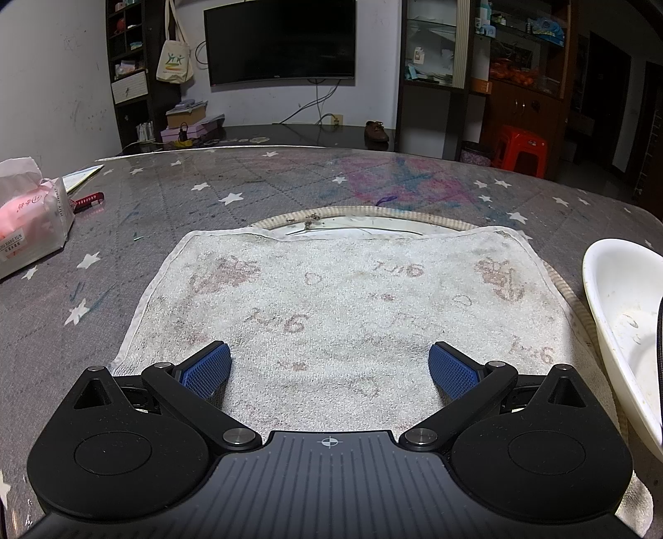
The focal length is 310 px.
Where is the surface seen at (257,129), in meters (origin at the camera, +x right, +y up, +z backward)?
(-0.494, 0.962, -1.938)

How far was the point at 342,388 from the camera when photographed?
0.461ft

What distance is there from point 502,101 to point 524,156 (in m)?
0.443

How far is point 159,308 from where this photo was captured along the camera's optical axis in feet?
0.565

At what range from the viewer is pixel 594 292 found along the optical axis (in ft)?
0.463

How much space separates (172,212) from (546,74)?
104.48 inches

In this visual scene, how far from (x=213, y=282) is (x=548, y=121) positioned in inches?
99.63

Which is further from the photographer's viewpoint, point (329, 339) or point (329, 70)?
point (329, 70)

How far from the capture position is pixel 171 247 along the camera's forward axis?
0.227 m

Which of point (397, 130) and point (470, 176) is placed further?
point (397, 130)

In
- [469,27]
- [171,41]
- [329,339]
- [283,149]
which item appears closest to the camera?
[329,339]

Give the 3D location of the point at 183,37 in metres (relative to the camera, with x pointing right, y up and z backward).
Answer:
(-1.065, 1.694, -1.601)

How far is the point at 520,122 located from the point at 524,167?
41.1 centimetres

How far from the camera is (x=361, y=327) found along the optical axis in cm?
17.0

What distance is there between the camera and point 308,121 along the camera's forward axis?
2.028m

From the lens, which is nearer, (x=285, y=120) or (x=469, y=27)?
(x=469, y=27)

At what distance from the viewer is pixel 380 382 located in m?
0.143

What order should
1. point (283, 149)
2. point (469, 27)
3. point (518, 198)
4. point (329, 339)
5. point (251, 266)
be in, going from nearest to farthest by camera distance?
point (329, 339) < point (251, 266) < point (518, 198) < point (283, 149) < point (469, 27)

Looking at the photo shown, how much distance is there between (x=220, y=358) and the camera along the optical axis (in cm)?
13.4

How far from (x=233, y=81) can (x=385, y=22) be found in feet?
3.674

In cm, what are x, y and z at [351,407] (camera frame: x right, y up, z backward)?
(1.0, -6.3, -13.2)

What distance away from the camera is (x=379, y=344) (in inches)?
6.33

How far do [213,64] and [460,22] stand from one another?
1634mm
